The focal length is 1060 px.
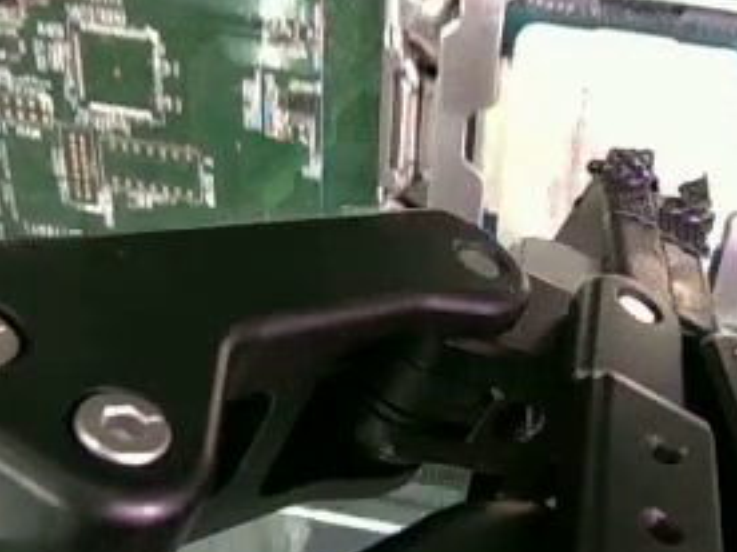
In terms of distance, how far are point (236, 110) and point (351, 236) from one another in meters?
0.099

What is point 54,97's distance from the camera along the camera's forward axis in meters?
0.211

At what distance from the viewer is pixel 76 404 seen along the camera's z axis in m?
0.076

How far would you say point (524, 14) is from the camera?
17.0cm

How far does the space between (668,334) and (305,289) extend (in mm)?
42

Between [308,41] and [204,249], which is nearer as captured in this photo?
[204,249]

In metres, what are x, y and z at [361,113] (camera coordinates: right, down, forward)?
(-0.001, -0.029, 0.193)

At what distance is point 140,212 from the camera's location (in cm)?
21.8

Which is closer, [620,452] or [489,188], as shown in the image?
[620,452]

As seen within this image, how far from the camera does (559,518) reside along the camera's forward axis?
0.083 meters

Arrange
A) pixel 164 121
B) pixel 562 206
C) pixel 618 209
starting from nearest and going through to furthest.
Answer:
pixel 618 209 < pixel 562 206 < pixel 164 121

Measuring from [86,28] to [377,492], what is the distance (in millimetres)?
123

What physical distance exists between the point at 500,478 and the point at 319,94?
0.333 feet

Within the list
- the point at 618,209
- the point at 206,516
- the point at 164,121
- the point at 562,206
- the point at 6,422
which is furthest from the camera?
the point at 164,121

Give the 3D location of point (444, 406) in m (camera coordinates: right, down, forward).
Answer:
(0.008, 0.013, 0.109)

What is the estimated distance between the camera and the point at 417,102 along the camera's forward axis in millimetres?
183

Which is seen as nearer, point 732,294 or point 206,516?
point 206,516

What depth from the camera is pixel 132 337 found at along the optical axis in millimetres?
84

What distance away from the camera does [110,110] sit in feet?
0.684

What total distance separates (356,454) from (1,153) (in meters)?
0.138

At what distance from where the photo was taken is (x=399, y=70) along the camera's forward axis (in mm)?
182

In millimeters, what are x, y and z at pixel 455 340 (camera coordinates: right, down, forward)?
(9, 7, 108)

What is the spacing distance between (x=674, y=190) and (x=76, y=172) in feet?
0.379
